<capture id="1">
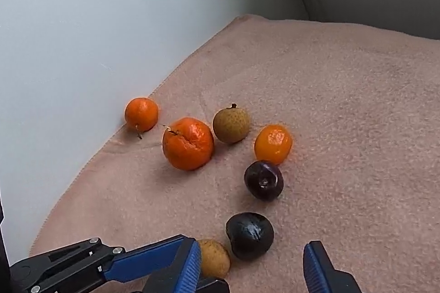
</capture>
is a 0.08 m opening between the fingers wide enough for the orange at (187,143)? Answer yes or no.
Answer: Yes
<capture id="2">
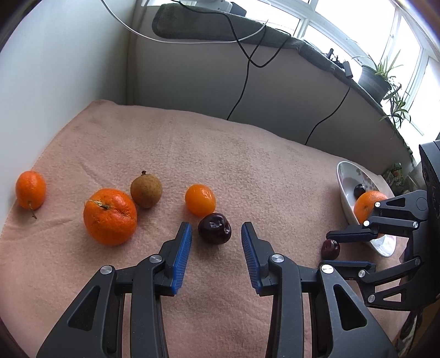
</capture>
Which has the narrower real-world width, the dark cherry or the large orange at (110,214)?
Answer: The dark cherry
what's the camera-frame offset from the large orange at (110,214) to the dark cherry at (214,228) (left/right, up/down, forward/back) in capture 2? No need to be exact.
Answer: Right: 0.07 m; down: 0.01 m; forward: 0.03 m
